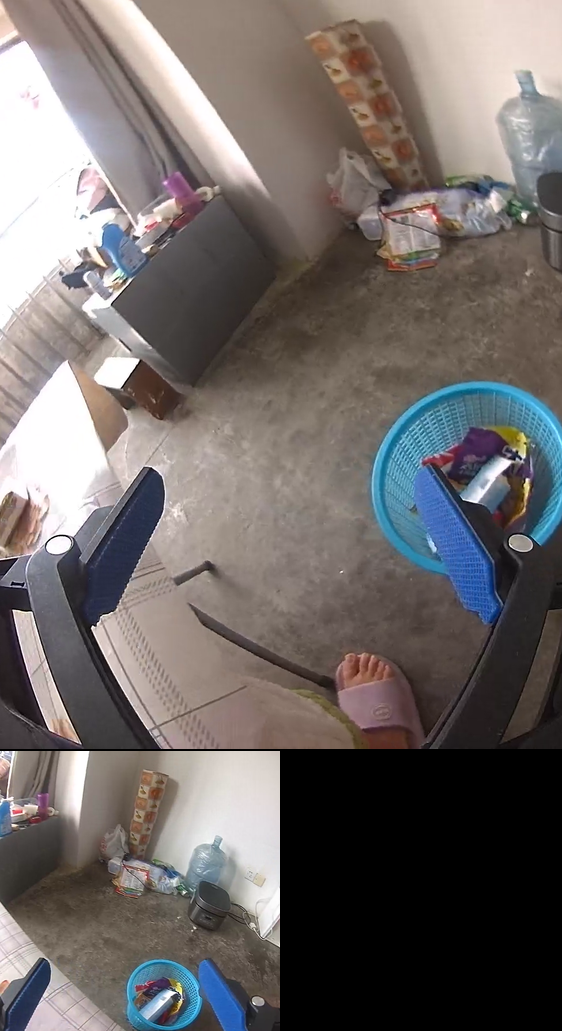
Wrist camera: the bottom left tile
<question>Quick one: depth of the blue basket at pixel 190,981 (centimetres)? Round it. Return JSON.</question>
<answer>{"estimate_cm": 60}</answer>
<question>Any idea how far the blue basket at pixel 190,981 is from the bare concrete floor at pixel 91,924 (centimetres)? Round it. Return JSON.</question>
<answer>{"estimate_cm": 59}</answer>
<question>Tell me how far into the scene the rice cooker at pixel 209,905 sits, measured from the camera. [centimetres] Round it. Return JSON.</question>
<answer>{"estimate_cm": 104}</answer>
